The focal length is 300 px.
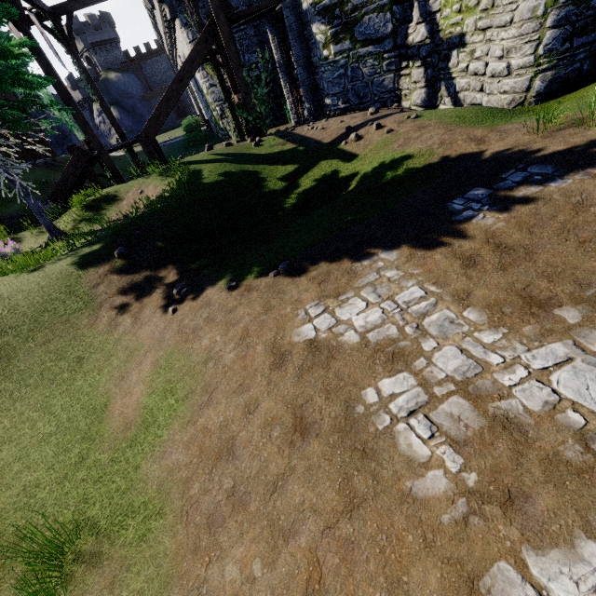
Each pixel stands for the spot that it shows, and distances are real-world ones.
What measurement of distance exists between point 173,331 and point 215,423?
2159 mm

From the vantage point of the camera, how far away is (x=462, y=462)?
2.29 metres

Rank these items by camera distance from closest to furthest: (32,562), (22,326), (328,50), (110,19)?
1. (32,562)
2. (22,326)
3. (328,50)
4. (110,19)

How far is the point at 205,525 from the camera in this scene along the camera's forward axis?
2.65m

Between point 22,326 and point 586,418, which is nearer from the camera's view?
point 586,418

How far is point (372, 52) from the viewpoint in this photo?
11156 mm

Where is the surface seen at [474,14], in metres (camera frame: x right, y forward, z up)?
(4.86, 8.20, 7.81)

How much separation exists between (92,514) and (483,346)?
4429 mm

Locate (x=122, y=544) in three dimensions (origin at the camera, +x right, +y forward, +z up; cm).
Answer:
(-167, 284, -235)

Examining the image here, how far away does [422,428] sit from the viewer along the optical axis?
8.44 feet

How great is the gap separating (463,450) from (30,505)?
15.6 feet

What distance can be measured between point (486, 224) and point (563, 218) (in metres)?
0.85

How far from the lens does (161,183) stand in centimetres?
969

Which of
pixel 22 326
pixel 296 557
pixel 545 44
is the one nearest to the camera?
pixel 296 557

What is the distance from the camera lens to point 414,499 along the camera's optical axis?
2.21 m

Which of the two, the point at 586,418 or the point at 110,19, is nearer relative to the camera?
the point at 586,418

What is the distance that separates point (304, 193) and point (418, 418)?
696cm

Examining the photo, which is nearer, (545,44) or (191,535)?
(191,535)

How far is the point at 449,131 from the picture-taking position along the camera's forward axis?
691cm

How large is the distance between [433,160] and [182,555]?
24.7 feet

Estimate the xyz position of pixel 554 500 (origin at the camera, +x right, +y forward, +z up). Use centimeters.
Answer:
(169, 196, -133)

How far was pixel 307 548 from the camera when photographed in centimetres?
221

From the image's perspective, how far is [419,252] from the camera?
438 cm
